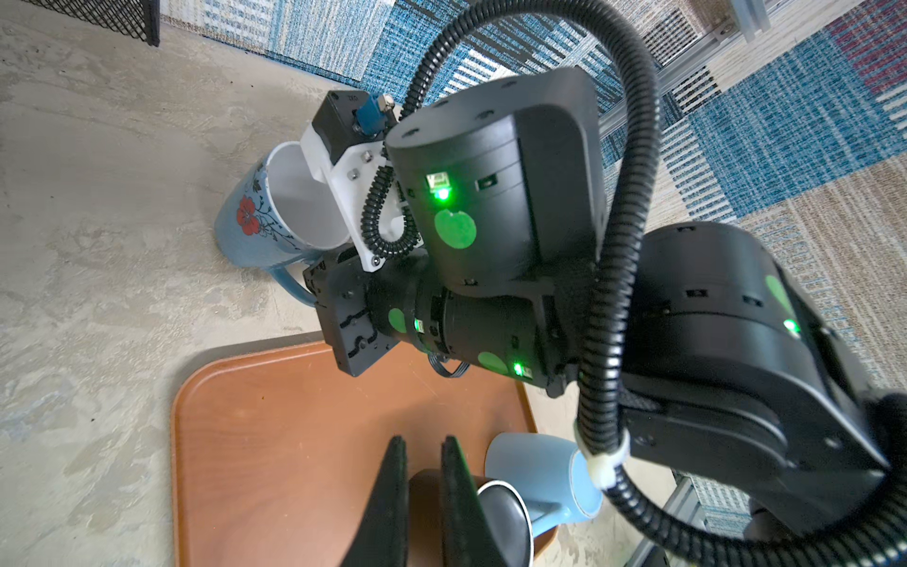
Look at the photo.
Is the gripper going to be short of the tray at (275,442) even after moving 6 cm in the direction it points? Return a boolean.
True
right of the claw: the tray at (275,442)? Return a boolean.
False
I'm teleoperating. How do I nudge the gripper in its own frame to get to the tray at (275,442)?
13.2 cm left, 15.0 cm down, 11.9 cm forward
